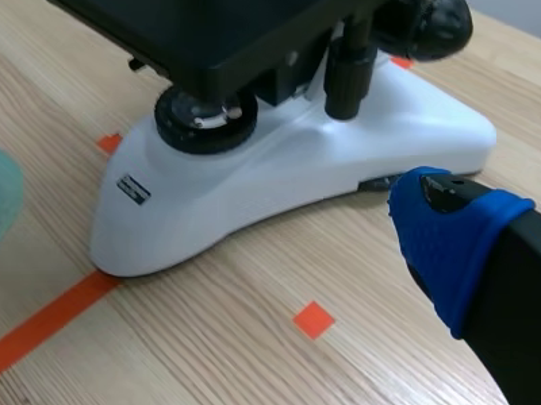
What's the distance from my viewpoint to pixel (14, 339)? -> 0.325 m
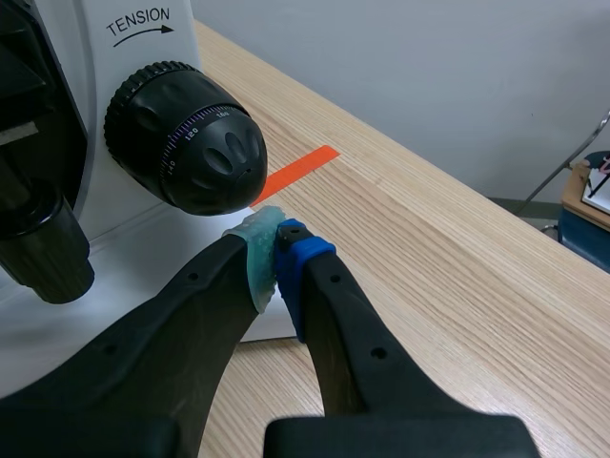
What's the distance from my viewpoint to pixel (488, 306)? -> 0.290 m
